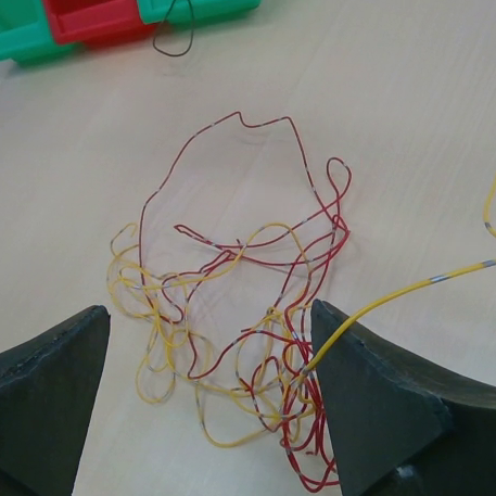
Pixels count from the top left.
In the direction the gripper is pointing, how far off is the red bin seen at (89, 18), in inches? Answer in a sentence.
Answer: For the fingertips to be even with the red bin seen at (89, 18), the arm must advance 15.7 inches.
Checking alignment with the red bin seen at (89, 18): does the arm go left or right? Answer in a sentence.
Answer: Compared with the jaws, the red bin seen at (89, 18) is off to the left.
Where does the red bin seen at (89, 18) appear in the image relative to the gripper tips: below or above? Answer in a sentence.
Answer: The red bin seen at (89, 18) appears above the gripper tips in the image.
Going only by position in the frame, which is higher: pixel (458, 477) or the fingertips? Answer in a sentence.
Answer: In the frame, the fingertips appear higher than pixel (458, 477).
